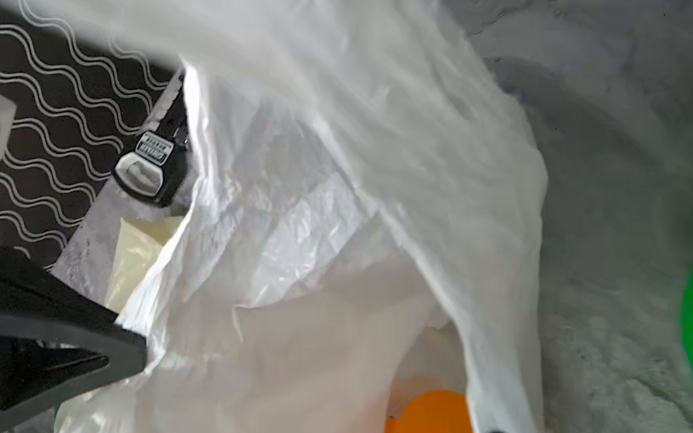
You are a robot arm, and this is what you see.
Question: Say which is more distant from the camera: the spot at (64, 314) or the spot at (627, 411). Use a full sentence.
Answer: Out of the spot at (64, 314) and the spot at (627, 411), the one further from the camera is the spot at (627, 411).

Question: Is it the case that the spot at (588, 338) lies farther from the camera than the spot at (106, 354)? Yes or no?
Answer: yes

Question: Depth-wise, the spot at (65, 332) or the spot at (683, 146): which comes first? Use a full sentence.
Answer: Checking the spot at (65, 332) against the spot at (683, 146), the one with less depth is the spot at (65, 332).

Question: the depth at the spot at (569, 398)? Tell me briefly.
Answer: From the lens, the spot at (569, 398) is about 35.6cm away.

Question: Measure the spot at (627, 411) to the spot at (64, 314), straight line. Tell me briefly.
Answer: Straight-line distance, the spot at (627, 411) to the spot at (64, 314): 34.0cm.

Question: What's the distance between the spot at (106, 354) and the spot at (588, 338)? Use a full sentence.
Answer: As the crow flies, the spot at (106, 354) to the spot at (588, 338) is 31.7cm.

